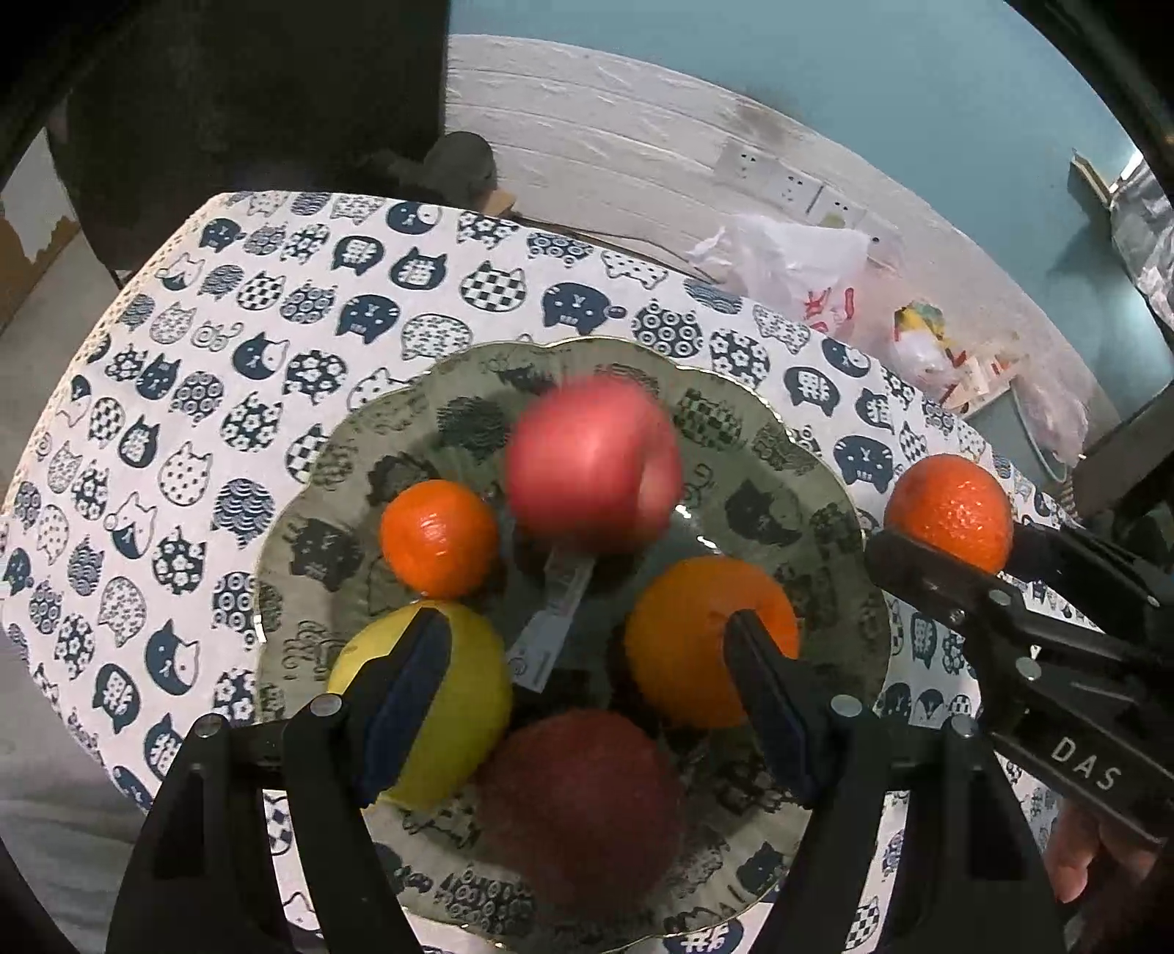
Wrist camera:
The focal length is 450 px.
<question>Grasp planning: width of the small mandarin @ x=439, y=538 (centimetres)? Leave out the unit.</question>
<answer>4.7</answer>
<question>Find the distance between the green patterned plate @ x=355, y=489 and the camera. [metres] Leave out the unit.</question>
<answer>0.196</answer>
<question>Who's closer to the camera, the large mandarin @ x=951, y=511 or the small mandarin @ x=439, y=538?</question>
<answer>large mandarin</answer>
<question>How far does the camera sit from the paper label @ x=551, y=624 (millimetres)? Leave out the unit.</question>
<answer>190</answer>
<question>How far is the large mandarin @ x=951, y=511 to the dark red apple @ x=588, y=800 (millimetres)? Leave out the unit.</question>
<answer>133</answer>
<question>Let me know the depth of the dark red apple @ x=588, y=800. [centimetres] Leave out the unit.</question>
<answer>10.5</answer>
